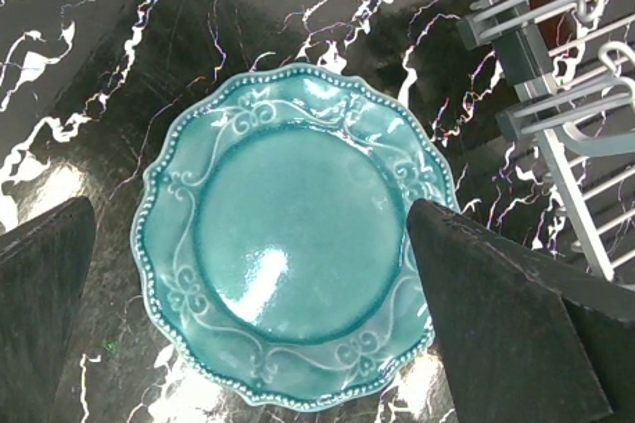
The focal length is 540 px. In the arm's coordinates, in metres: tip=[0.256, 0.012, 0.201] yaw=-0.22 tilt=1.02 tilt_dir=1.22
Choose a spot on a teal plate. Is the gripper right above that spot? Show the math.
Teal plate: at (271, 244)
Spot straight below the gripper: (195, 217)
Gap right in the image ≈ 0.049 m
Gap up in the image ≈ -0.017 m
Image right, in the arm's axes = (cos(yaw), sin(yaw)) = (cos(-0.22), sin(-0.22)) = (0.976, -0.218)
Image up, in the arm's axes = (-sin(yaw), cos(yaw)) = (0.218, 0.976)
Move = gap right × image right + gap up × image up = 0.049 × (0.976, -0.218) + (-0.017) × (0.218, 0.976) = (0.044, -0.027) m
New position = tip + move = (0.256, 0.012) + (0.044, -0.027) = (0.300, -0.015) m
Length of the move = √(0.044² + (-0.027)²) = 0.052 m
Lined up (within 0.02 m)? 0.052 ≥ 0.02, so no
